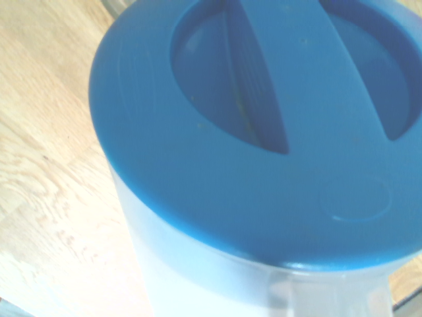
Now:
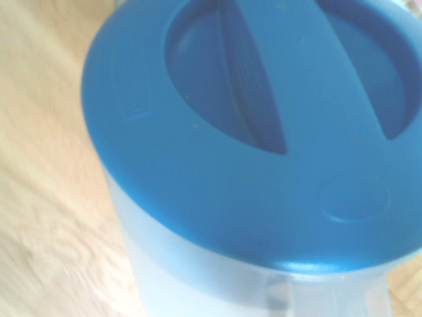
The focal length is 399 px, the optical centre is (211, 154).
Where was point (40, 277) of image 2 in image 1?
[3, 206]
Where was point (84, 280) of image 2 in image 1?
[50, 214]
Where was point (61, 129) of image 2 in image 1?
[30, 56]
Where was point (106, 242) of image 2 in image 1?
[75, 180]
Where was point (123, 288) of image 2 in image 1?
[90, 225]
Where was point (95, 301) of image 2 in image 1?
[61, 234]
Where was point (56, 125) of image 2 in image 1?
[24, 51]
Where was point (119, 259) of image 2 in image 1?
[88, 198]
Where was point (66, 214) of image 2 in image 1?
[32, 148]
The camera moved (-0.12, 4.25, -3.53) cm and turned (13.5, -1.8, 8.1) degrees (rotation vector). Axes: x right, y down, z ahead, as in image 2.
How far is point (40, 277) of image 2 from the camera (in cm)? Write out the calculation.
Match in image 1: (3, 206)
Lens distortion: small
Without the rotation = (3, 206) rotated by (-13.5, 1.8, -8.1) degrees = (22, 335)
Disparity in y = 335 - 277 = 58 px
Pixels from centre = 335 - 154 = 181 px
Depth = (focal length * move down - pixels from centre * move ahead) / disparity = (399 * 4.25 - 181 * (-3.53)) / 58 = (1695.75 - (-638.93)) / 58 = 2334.68 / 58 = 40.3 cm
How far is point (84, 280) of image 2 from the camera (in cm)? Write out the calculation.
Match in image 1: (50, 214)
Lens distortion: small
Without the rotation = (50, 214) rotated by (-13.5, 1.8, -8.1) degrees = (71, 337)
Disparity in y = 337 - 280 = 57 px
Pixels from centre = 337 - 154 = 183 px
Depth = (focal length * move down - pixels from centre * move ahead) / disparity = (399 * 4.25 - 183 * (-3.53)) / 57 = (1695.75 - (-645.99)) / 57 = 2341.74 / 57 = 41.1 cm
